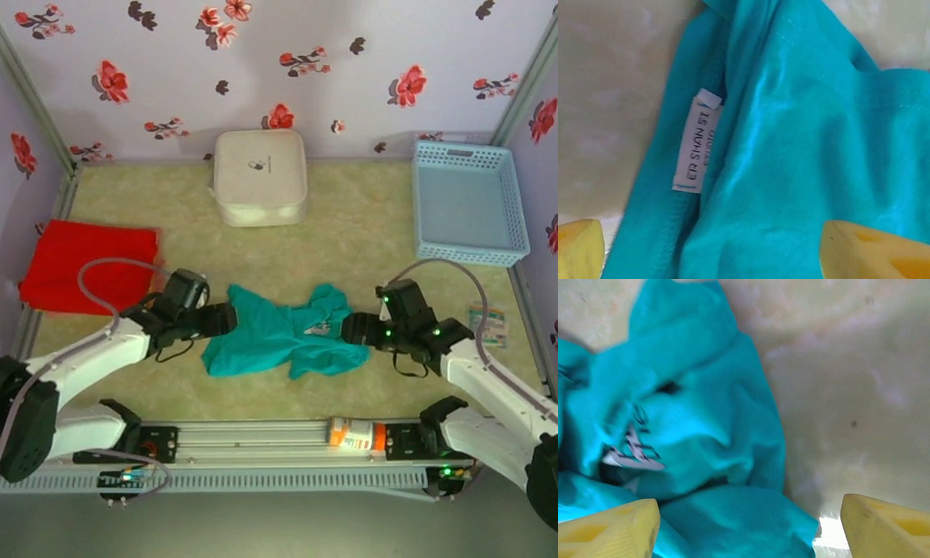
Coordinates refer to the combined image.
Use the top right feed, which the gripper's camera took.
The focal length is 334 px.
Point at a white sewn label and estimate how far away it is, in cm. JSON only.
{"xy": [697, 141], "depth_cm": 14.0}
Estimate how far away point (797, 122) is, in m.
0.139
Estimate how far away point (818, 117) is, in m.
0.142
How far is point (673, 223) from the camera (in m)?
0.137
